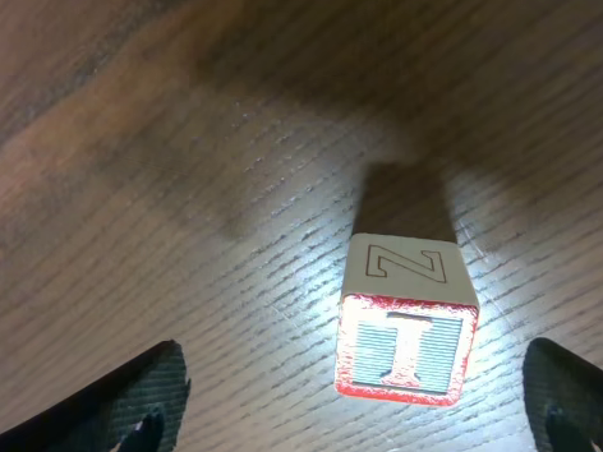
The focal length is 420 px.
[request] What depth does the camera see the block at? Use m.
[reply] 0.088 metres
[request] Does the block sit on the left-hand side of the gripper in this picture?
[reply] No
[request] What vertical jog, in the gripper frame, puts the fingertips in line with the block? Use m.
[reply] 0.018 metres up
